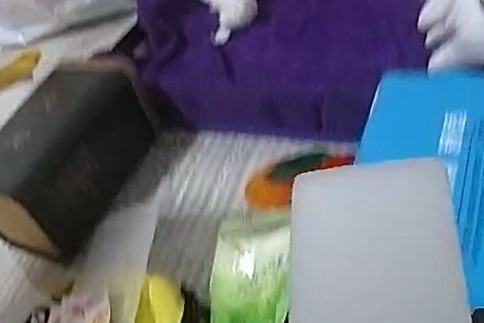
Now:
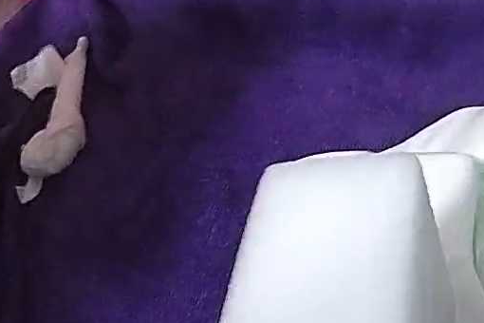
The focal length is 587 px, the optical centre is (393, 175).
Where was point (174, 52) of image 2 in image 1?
out of view
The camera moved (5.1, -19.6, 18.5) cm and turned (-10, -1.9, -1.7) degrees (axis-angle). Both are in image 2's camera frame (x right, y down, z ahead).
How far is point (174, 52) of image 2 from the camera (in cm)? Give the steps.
Same point in image 1: out of view, so can't triangulate
Estimated depth: about 26.4 cm
